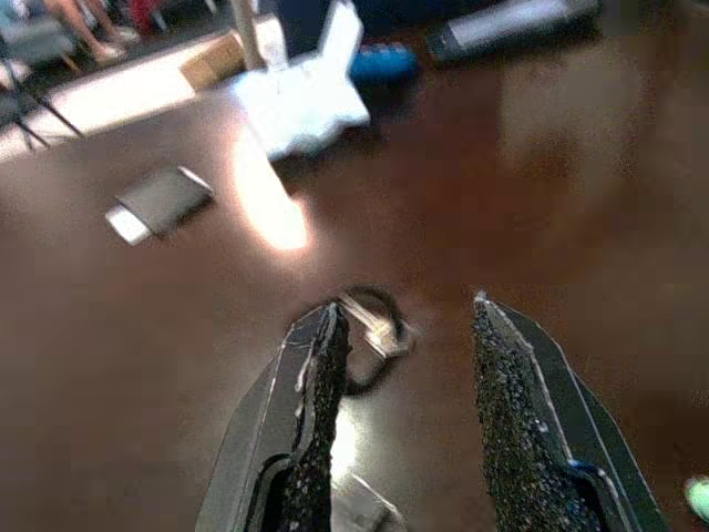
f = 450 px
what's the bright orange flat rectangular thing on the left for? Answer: the flat rectangular thing on the left is actually grey with a pale end, not orange, and i can't tell what it's for.
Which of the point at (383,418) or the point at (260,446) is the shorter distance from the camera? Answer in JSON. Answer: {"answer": "point at (260,446)"}
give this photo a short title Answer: open gripper over a cluttered brown table
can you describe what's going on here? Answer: two dark gripper jaws with rough inner surfaces reach over a shiny brown surface, near a dark ring with a metallic piece. further away are a small grey rectangle, some crumpled white material, a blue object and a dark cylinder-like item. the view is tilted and a bit blurry, with someone's bare legs visible in the top left.
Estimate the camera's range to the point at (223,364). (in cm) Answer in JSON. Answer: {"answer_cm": 24.7}
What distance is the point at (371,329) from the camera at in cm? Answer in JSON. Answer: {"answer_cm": 24.9}
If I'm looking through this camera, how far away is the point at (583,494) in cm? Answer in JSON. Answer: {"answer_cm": 6.3}
